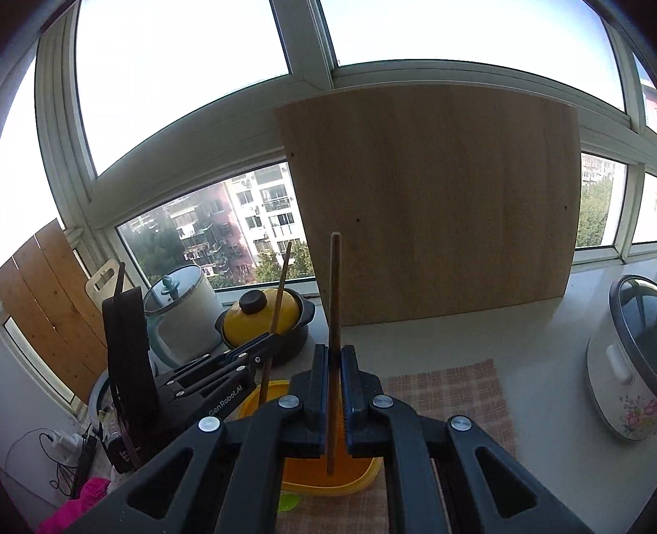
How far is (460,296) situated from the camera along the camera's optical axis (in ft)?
1.42

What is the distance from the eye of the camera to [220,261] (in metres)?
0.62

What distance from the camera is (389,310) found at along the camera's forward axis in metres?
0.47

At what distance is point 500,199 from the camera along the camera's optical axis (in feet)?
1.13

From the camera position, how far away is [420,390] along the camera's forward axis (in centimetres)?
33.5

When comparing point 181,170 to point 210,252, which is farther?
point 210,252

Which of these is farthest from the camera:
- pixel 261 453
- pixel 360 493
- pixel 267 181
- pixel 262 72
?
pixel 267 181

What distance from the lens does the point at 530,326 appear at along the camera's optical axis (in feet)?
1.21

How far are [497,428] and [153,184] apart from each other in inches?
29.62

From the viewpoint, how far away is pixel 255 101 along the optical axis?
0.35 metres

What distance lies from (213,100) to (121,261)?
1.798ft

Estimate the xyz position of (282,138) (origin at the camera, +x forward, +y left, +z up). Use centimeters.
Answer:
(35.4, 7.0, 19.8)

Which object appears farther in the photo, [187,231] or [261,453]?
[187,231]

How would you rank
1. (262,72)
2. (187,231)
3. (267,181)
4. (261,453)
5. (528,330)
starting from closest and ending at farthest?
(261,453), (262,72), (528,330), (267,181), (187,231)

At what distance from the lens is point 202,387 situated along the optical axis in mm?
148

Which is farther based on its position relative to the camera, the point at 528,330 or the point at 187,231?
the point at 187,231

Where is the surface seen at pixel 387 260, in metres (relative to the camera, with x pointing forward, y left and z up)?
(0.420, -0.098, 0.012)

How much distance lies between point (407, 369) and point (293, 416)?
35.8 cm

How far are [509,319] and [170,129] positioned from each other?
0.76 metres

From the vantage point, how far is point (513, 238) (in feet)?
1.20

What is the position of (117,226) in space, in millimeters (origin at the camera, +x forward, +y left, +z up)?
(557, 622, 132)

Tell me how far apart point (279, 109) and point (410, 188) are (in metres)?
0.23

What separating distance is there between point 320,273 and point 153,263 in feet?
1.80
